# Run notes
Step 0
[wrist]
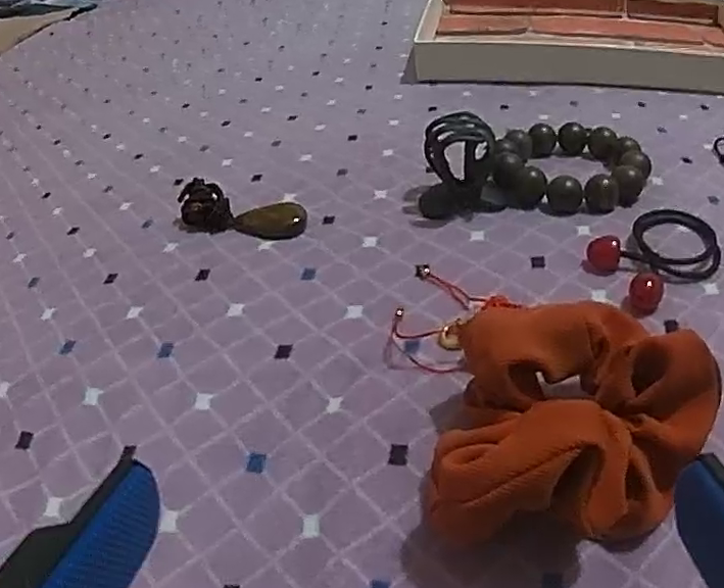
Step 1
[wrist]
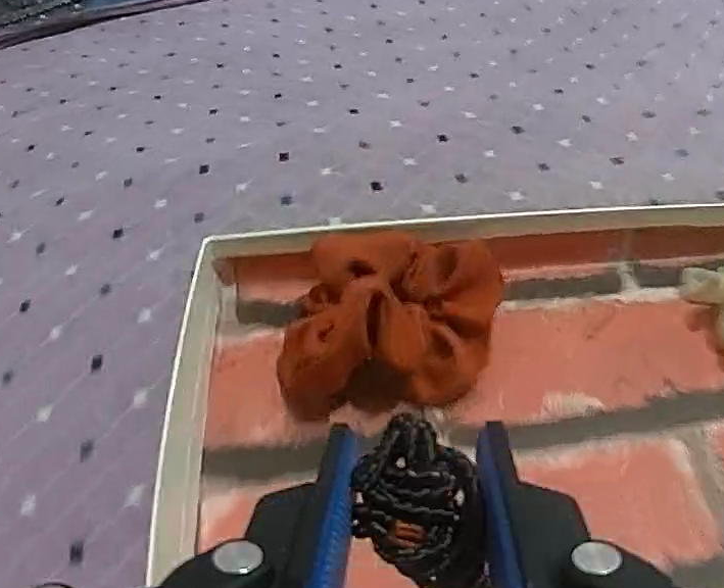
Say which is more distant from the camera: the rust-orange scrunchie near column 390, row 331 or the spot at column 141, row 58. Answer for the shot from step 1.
the spot at column 141, row 58

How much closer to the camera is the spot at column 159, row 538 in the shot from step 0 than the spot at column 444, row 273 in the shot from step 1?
64 millimeters

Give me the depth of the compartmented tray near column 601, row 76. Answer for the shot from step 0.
452 millimeters

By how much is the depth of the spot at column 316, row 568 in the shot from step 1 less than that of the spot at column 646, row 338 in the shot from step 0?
109 millimeters

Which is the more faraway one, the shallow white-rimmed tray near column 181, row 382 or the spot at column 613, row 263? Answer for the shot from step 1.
the spot at column 613, row 263

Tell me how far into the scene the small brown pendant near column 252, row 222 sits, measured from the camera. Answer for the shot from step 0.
329 millimeters

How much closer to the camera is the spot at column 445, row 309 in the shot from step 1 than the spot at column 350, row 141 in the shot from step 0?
154 millimeters

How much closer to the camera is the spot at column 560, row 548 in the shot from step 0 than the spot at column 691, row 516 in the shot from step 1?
29 millimeters

